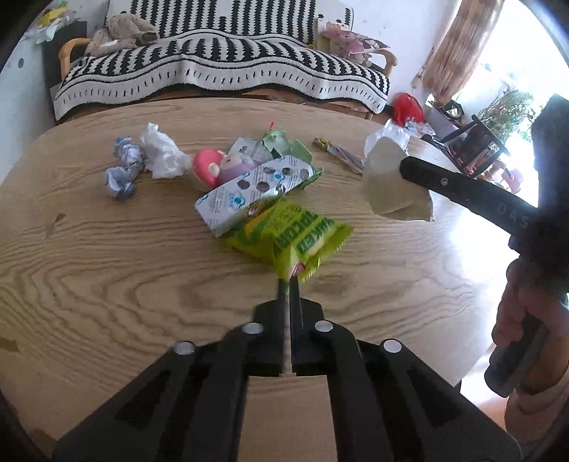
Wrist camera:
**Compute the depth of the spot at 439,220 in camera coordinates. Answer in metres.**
0.308 metres.

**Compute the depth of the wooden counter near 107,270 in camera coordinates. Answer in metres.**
0.150 metres.

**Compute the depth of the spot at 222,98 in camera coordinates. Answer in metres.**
0.364 metres.

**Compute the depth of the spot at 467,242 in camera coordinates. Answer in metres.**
0.302 metres.

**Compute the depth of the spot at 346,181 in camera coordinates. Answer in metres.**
0.293 metres.

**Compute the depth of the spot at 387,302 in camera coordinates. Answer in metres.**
0.200 metres.

